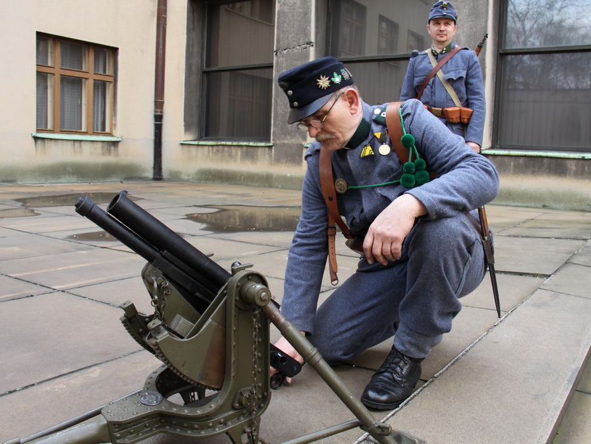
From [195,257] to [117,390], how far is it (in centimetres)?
75

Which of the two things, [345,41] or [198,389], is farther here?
[345,41]

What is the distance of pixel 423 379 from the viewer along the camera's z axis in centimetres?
211

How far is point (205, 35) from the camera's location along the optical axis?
11880 mm

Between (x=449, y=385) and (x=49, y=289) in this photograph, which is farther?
(x=49, y=289)

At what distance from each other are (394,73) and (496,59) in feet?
5.60

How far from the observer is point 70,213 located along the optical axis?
6.41 m

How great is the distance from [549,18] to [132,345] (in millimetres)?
7996

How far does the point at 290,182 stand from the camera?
34.2 feet

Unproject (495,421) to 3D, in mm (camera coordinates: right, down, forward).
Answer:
(592, 588, 1742)

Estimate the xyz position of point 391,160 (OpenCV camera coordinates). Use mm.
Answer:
(330, -209, 2026)

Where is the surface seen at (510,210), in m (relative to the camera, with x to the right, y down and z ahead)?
(2.91, -0.16, 7.96)

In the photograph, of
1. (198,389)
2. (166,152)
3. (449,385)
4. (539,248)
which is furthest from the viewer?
(166,152)

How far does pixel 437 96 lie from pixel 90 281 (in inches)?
112

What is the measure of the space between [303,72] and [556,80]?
761cm

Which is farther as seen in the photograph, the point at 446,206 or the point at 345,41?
the point at 345,41

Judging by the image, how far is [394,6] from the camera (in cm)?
966

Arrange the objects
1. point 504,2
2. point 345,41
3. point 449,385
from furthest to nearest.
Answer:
point 345,41 → point 504,2 → point 449,385

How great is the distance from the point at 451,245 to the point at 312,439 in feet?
2.42

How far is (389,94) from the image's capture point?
386 inches

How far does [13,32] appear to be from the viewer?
9638mm

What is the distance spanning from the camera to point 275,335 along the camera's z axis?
2.58 metres

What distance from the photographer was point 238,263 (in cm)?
143
